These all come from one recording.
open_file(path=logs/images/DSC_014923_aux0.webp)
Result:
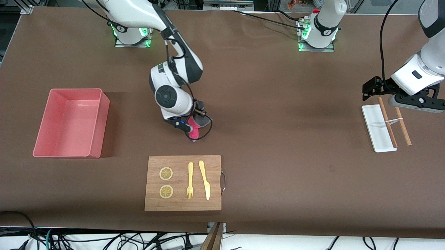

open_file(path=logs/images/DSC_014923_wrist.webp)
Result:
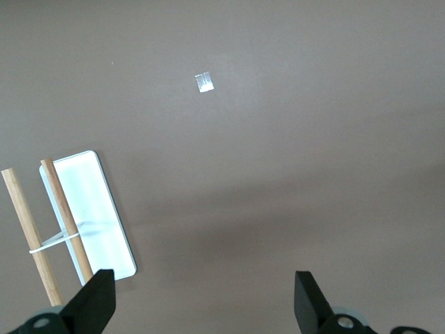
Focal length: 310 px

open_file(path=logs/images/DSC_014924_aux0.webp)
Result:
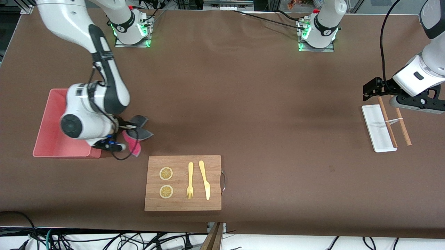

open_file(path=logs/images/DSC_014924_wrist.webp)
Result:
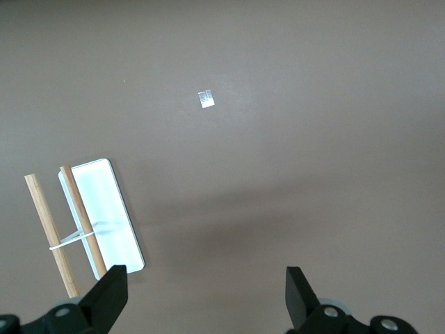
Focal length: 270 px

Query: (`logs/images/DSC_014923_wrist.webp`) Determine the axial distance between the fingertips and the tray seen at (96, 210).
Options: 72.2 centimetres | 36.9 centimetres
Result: 36.9 centimetres
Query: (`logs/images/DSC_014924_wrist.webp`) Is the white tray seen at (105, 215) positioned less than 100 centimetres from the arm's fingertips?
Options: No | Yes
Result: Yes
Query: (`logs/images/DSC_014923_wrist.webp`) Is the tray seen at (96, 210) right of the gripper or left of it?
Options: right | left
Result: left
